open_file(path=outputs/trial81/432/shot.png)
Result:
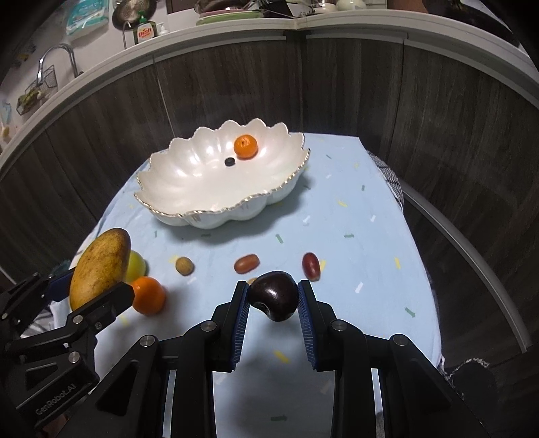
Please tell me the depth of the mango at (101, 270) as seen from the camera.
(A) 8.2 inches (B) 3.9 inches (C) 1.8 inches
B
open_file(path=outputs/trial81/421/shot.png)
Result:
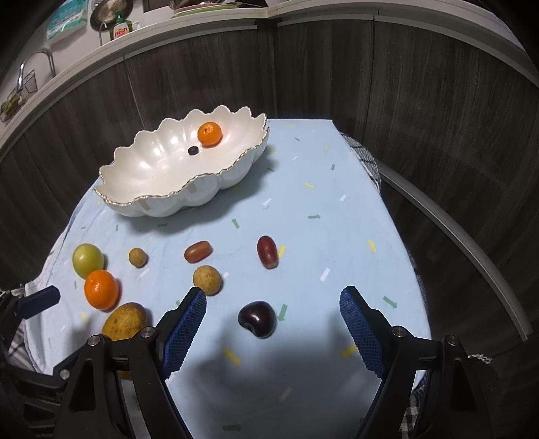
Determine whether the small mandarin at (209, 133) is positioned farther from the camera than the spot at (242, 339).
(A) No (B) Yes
B
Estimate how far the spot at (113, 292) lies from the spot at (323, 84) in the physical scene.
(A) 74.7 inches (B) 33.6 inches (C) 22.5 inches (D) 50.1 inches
C
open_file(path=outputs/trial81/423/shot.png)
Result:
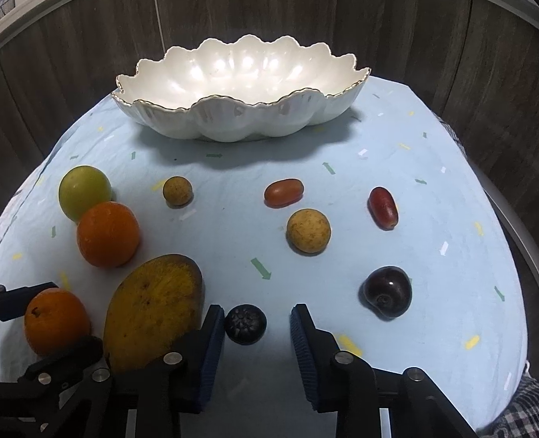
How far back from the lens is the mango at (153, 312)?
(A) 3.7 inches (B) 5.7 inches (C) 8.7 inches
A
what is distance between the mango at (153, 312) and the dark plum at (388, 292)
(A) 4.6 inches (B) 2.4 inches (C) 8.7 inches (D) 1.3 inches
A
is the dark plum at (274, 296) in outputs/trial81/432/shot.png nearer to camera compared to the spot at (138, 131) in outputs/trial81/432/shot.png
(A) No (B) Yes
B
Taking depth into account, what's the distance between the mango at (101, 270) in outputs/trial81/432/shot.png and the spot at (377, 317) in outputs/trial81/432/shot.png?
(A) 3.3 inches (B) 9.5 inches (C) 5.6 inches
B
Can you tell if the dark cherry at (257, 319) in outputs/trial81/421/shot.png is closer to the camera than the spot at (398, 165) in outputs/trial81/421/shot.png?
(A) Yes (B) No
A
